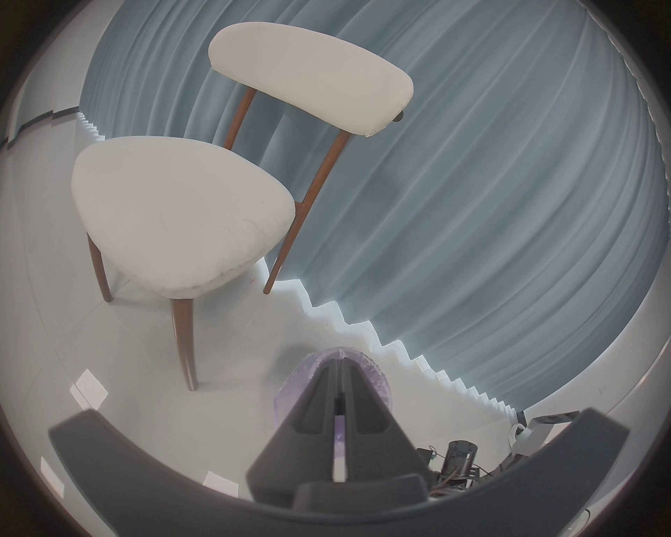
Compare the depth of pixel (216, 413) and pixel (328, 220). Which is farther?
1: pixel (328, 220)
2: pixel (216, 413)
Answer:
1: pixel (328, 220)
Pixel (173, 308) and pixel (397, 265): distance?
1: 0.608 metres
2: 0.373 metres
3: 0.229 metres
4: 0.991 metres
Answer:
1: 0.608 metres
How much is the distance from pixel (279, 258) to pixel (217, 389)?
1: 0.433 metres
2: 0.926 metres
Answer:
1: 0.433 metres
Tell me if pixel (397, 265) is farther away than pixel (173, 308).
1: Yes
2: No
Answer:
1: Yes
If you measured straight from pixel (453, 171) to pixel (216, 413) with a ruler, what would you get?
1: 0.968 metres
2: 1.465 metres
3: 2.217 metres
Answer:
1: 0.968 metres
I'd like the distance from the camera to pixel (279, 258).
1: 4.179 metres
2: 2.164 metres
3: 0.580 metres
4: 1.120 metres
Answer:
3: 0.580 metres
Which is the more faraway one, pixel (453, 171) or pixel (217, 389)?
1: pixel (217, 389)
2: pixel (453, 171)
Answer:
2: pixel (453, 171)
